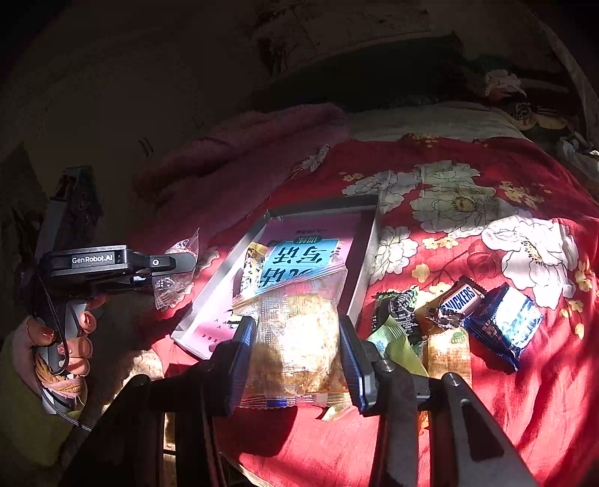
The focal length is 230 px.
Question: Compare the depth of the spot at (331, 104) and the spot at (198, 112); which is closer to the camera?
Answer: spot at (331, 104)

Question: How far would I have to move to get from the spot at (468, 302) to the spot at (411, 100) in a straight line (inches)?
Answer: 74

Question: Using depth, how far is the spot at (254, 263) from the spot at (331, 104) (inches)?
Answer: 37

Question: Report the depth value at the spot at (474, 239). Use inches.
Answer: 8

Question: What's the 3D distance the spot at (474, 239) to the spot at (483, 317) (inches)?
Answer: 4

